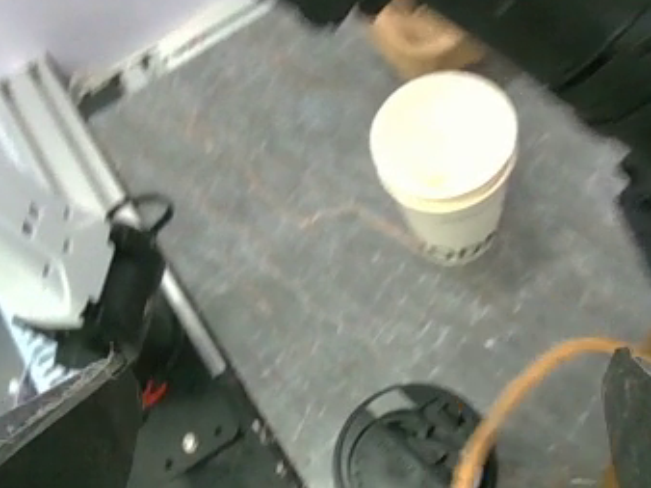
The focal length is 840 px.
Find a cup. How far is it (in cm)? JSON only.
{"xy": [445, 120], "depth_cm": 51.7}
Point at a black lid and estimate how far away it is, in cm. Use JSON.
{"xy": [407, 433], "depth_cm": 45.1}
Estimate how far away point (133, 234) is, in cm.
50.9
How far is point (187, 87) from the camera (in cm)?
72.2
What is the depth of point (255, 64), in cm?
72.0
